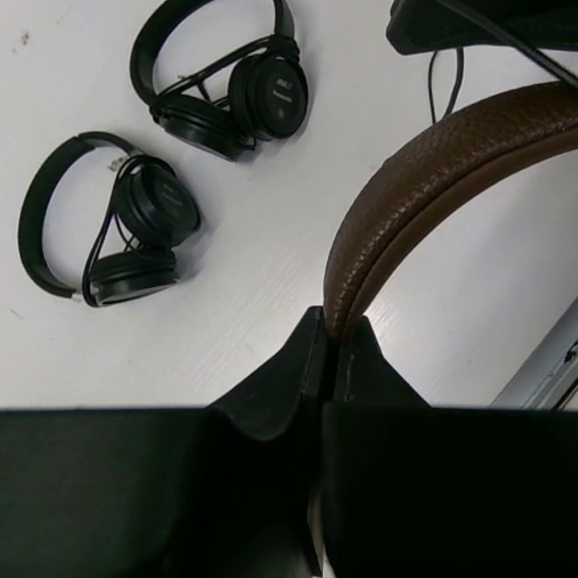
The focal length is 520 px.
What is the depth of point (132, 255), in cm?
40.4
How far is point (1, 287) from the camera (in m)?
0.48
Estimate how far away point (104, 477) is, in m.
0.03
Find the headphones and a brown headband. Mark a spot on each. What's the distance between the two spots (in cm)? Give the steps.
Headphones: at (263, 106), depth ≈ 40.4 cm
Brown headband: at (506, 133), depth ≈ 10.7 cm
Offset in the image plane ≈ 14.1 cm
Depth offset = 40.4 − 10.7 = 29.7 cm
Total distance = √(offset in the image plane² + depth offset²) = √(14.1² + 29.7²) = 32.9 cm
